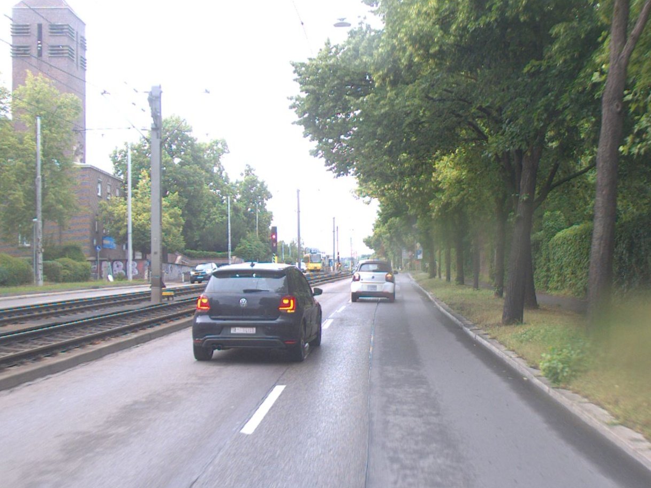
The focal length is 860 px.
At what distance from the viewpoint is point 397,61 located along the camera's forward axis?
59.9ft

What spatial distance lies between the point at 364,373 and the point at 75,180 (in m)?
61.1

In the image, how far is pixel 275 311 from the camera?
12.1 m

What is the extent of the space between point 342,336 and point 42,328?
6.88 meters

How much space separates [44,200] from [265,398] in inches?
2374

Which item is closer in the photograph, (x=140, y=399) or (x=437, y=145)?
(x=140, y=399)

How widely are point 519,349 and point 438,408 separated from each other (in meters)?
5.25

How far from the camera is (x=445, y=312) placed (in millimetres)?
25548

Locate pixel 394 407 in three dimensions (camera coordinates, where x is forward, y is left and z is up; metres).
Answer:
(9.11, -0.73, -1.65)

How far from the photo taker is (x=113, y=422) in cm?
825

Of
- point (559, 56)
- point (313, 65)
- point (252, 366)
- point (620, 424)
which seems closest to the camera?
point (620, 424)

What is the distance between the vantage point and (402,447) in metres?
7.15

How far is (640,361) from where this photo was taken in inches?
389

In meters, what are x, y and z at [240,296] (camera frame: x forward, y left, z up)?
(12.13, 1.18, -0.69)

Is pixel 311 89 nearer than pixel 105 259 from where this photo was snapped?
Yes

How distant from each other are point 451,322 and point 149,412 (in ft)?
42.7

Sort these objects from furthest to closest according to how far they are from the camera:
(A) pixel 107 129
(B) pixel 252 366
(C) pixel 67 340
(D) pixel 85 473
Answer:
(A) pixel 107 129
(C) pixel 67 340
(B) pixel 252 366
(D) pixel 85 473

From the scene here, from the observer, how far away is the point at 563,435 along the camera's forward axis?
25.0 ft

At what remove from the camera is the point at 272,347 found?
12.0m

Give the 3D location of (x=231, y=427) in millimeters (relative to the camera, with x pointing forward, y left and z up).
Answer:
(8028, 860, -1611)

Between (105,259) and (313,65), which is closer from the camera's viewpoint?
(313,65)

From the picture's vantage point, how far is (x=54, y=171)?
67604 mm

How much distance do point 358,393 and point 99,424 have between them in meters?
3.10
